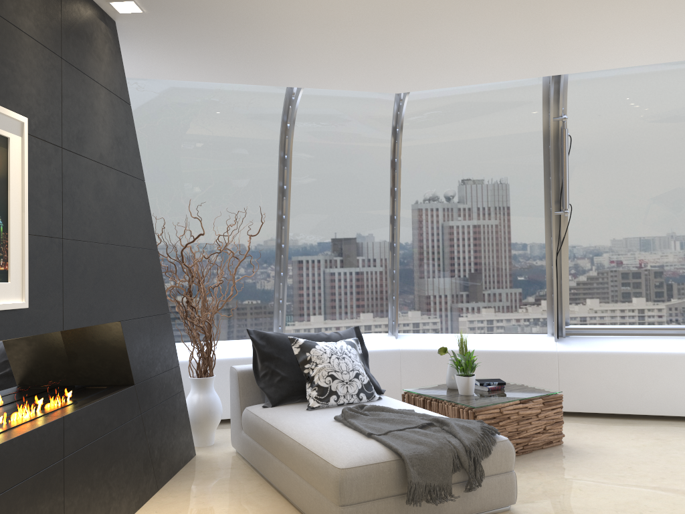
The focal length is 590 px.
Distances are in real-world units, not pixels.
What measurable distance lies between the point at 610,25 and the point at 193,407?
162 inches

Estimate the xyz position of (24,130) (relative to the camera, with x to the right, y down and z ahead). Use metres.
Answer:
(-1.34, -0.53, 2.50)

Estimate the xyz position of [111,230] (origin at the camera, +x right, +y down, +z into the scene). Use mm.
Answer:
(-1298, -148, 3331)

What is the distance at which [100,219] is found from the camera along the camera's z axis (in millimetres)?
3200

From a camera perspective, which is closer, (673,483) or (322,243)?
(673,483)

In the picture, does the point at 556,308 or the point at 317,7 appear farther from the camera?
the point at 556,308

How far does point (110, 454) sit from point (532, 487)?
102 inches

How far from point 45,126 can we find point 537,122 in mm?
4466

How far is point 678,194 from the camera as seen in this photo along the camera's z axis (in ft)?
18.2

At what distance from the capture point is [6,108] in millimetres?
2378

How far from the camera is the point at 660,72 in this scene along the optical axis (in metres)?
5.17

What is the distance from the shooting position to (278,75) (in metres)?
4.44

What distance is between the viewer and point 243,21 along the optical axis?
3488 mm

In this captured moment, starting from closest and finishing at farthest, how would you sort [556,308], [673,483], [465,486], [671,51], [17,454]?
[17,454], [465,486], [673,483], [671,51], [556,308]

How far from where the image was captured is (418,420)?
3.59m

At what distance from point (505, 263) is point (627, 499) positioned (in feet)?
9.62

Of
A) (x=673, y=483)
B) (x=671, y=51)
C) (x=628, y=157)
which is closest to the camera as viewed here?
(x=673, y=483)

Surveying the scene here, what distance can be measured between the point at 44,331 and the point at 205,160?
331 cm

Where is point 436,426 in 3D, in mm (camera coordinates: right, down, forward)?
(563, 1016, 3553)

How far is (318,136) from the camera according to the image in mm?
5910

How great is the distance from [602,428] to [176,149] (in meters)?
4.63

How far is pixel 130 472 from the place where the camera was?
3505 mm

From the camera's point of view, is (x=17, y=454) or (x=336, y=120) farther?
(x=336, y=120)
